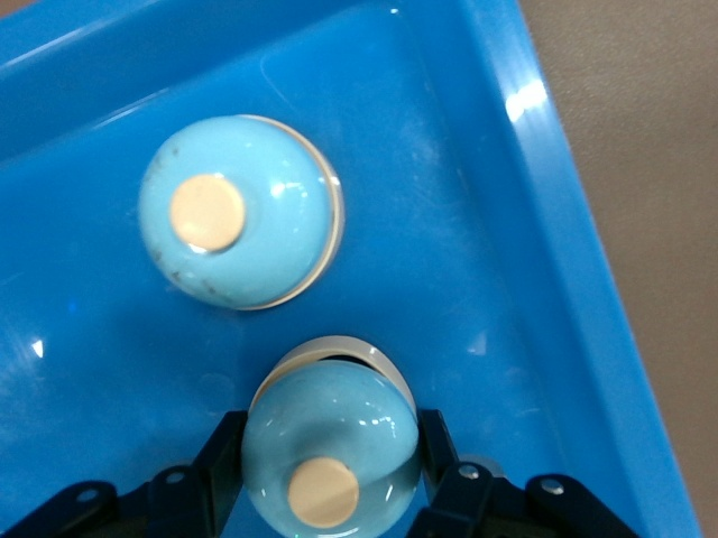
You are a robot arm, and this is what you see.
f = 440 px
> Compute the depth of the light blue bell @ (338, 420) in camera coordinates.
12.4cm
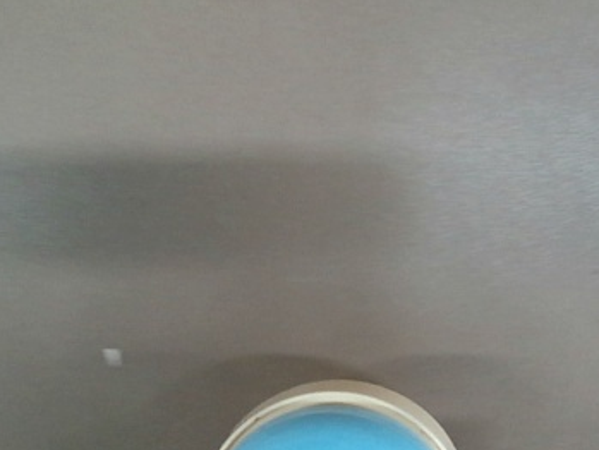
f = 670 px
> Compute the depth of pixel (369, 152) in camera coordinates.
18.8cm
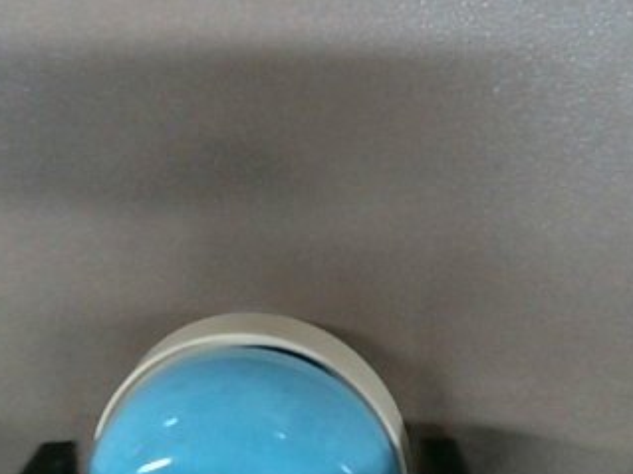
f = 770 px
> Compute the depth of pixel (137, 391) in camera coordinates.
13.8cm
